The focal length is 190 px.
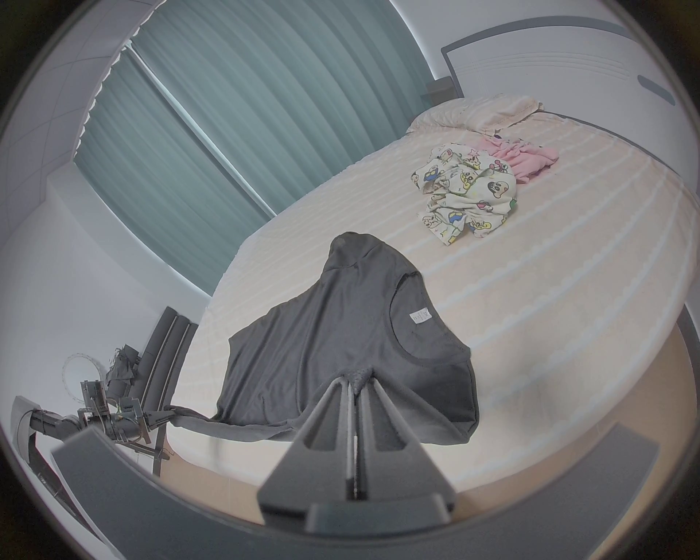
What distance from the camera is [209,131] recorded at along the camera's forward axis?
1.041 meters

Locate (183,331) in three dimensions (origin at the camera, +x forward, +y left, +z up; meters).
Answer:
(1.683, 1.908, -0.589)

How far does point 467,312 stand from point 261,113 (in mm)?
1740

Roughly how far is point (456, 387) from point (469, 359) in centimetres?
3.9

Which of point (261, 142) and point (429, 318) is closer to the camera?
point (429, 318)

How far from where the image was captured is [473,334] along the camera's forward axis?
230 mm

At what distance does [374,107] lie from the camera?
1.132m

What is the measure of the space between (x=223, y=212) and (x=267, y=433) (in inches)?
75.59

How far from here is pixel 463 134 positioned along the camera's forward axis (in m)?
0.584

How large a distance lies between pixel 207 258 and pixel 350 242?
86.52 inches

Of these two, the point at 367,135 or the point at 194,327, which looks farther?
the point at 194,327

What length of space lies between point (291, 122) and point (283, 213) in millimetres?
735

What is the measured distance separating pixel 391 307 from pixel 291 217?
0.943 metres

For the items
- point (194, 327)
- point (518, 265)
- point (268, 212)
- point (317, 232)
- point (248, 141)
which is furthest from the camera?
point (194, 327)

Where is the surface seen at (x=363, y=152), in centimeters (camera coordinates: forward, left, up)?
(137.0, -11.4, 104.4)

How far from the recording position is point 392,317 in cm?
31.6

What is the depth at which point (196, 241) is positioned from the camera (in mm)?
1711

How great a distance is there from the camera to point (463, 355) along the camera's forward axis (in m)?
0.217

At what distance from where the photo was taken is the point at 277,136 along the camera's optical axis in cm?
119.5

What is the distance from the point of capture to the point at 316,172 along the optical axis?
4.741 ft

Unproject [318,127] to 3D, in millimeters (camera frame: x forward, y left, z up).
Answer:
(1195, 243, 1168)

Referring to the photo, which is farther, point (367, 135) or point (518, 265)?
point (367, 135)

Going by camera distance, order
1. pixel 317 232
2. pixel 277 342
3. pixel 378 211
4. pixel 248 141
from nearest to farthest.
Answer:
pixel 277 342
pixel 378 211
pixel 317 232
pixel 248 141
